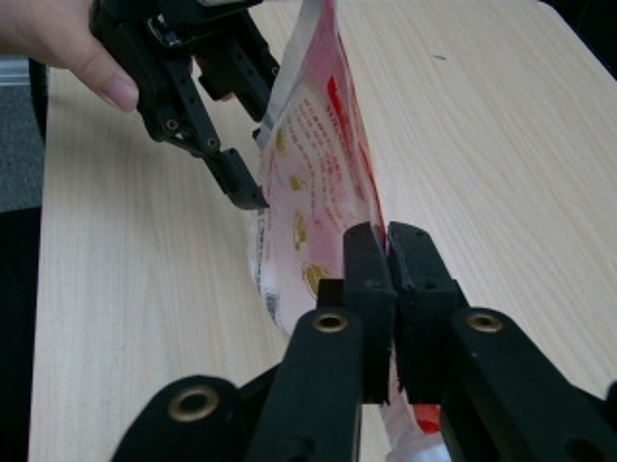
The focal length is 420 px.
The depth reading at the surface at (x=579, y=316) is 30.4 centimeters.
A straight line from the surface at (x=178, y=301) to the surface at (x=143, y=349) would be 3.6 centimeters long.
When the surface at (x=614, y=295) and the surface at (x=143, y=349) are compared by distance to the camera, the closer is the surface at (x=143, y=349).
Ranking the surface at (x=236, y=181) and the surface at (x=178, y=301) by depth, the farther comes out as the surface at (x=178, y=301).
